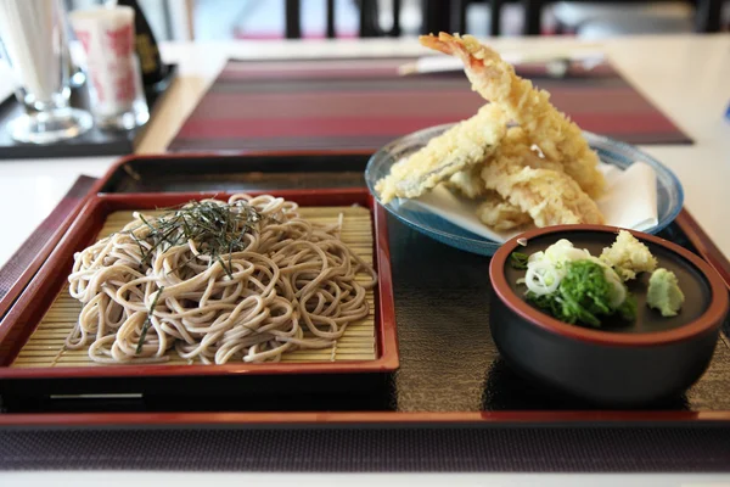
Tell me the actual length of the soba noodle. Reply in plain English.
15.9 cm.
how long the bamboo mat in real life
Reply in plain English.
I make the bamboo mat about 18.2 cm.
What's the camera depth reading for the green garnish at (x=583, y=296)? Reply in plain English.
Around 45.0 cm.
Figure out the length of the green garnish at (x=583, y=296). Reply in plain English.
4.8 cm or so.
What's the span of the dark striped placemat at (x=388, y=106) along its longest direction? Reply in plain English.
I'd put the dark striped placemat at (x=388, y=106) at 38.6 cm.
